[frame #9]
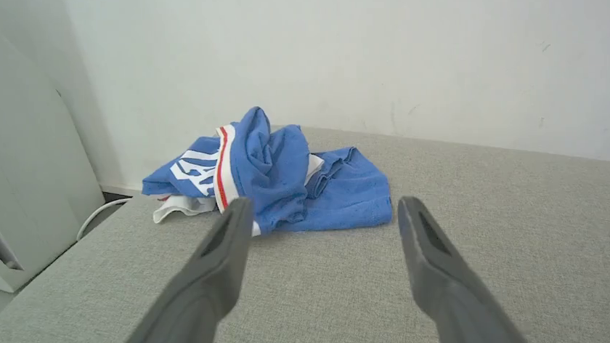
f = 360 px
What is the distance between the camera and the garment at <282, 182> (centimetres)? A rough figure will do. 34 cm from the camera.
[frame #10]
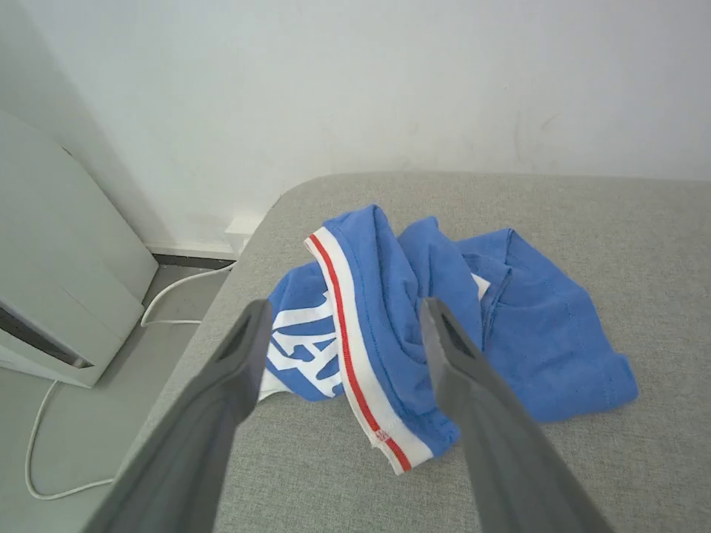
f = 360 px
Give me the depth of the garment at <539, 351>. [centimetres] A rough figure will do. Depth: 24 cm.
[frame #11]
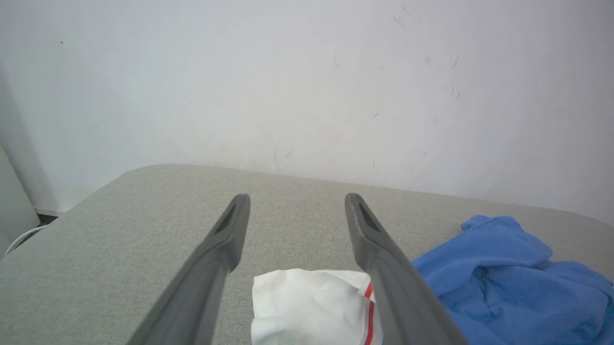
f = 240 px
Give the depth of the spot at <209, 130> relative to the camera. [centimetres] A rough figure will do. I'd estimate 62 cm.
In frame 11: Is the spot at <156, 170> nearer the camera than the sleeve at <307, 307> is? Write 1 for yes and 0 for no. 0
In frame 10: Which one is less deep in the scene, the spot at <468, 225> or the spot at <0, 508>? That would be the spot at <468, 225>.
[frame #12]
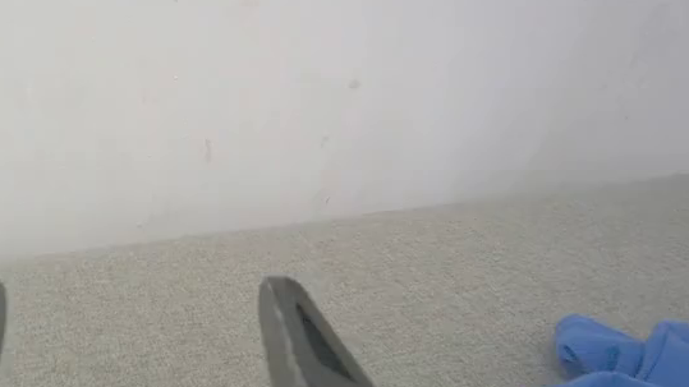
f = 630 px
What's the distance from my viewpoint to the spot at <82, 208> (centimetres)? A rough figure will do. 50 cm.
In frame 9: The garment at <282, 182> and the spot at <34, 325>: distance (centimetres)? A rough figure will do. About 23 cm.
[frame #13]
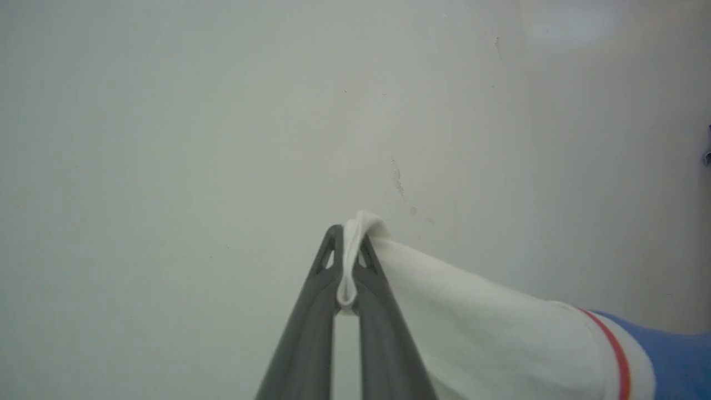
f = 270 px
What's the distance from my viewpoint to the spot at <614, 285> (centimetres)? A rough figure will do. Its depth is about 66 cm.
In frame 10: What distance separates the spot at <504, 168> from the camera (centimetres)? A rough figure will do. It's roughly 55 cm from the lens.
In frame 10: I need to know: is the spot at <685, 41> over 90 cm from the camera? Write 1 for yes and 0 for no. 0
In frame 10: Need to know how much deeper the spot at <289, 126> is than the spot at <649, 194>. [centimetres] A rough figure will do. by 25 cm
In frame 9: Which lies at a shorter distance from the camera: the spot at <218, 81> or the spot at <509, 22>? The nearer one is the spot at <509, 22>.
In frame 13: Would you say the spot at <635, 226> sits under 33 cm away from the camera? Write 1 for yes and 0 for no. 0
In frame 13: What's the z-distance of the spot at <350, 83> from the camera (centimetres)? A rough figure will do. It's roughly 55 cm from the lens.
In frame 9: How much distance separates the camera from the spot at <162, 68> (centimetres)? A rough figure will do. Roughly 82 cm from the viewpoint.
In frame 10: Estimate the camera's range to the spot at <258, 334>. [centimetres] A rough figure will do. Estimated at 9 cm.
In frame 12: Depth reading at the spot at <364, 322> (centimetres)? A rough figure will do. About 35 cm.
